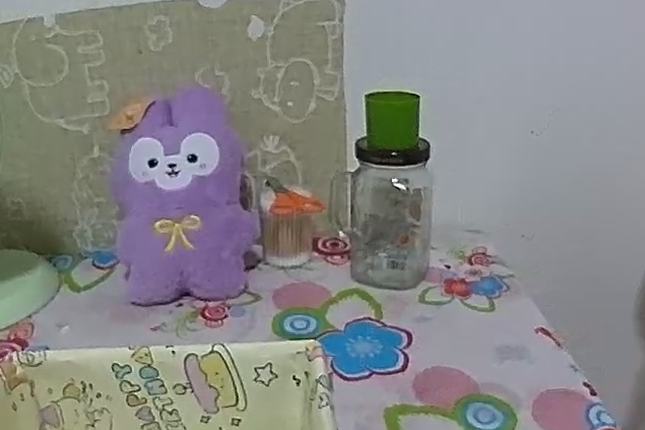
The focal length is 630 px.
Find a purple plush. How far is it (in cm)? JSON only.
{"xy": [186, 234], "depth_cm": 59.3}
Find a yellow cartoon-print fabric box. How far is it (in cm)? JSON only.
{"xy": [243, 400], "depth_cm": 37.1}
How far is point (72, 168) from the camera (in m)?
0.70
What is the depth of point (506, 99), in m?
0.67
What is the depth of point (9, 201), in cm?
71.7
